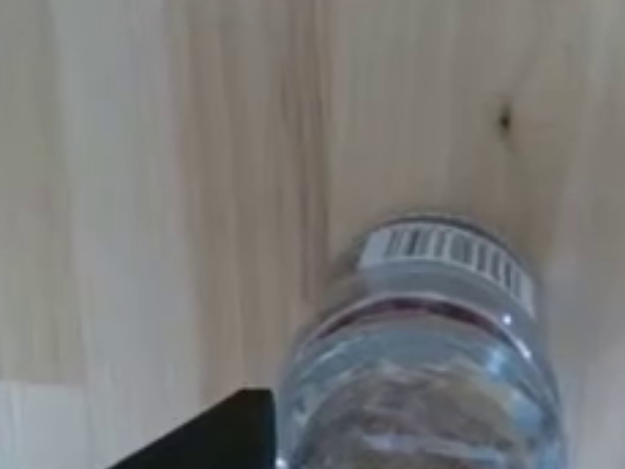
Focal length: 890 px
depth of the surface at (421, 72)
[cm] A rough figure will do. Answer: 15 cm.
Relative to the camera, is the surface at (99, 402) farther off than the surface at (432, 145)? (Y/N) Answer: Y.
Depth-wise, which is further back, the surface at (468, 31) or the surface at (80, 355)? Answer: The surface at (80, 355).
From this vantage point, how far off is the surface at (53, 404) in cm? A rough figure will do. Answer: 18 cm.
